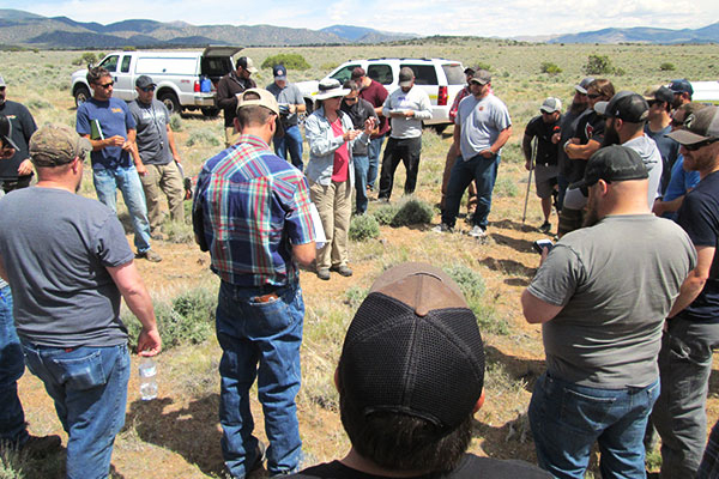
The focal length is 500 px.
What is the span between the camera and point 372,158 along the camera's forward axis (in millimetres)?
8914

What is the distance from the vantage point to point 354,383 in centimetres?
108

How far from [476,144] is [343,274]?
2402 millimetres

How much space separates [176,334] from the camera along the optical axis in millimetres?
4574

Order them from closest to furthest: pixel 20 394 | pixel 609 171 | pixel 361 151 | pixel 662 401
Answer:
pixel 609 171 → pixel 662 401 → pixel 20 394 → pixel 361 151

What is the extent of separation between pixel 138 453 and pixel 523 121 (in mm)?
15815

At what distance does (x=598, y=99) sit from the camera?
5.34 meters

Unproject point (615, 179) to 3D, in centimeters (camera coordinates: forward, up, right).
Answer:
(211, 26, 109)

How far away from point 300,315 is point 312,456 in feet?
3.42

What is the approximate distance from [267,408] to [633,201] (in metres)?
2.13

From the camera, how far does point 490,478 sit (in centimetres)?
112

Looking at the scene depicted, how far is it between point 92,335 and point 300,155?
6534 millimetres

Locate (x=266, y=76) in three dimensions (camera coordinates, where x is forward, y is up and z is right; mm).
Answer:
(34406, 11308, -6421)

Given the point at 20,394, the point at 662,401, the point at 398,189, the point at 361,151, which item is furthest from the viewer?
the point at 398,189

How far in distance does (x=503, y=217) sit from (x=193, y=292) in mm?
5244

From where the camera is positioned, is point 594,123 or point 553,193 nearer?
point 594,123

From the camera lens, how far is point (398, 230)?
757 cm

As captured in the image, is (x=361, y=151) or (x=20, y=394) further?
(x=361, y=151)

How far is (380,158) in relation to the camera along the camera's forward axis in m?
12.0

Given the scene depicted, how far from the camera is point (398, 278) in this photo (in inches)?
46.3

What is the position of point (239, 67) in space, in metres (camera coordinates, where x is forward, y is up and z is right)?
(8.09, 2.79, -1.96)

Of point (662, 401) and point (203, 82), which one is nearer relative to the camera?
point (662, 401)

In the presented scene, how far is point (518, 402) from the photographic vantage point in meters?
3.84
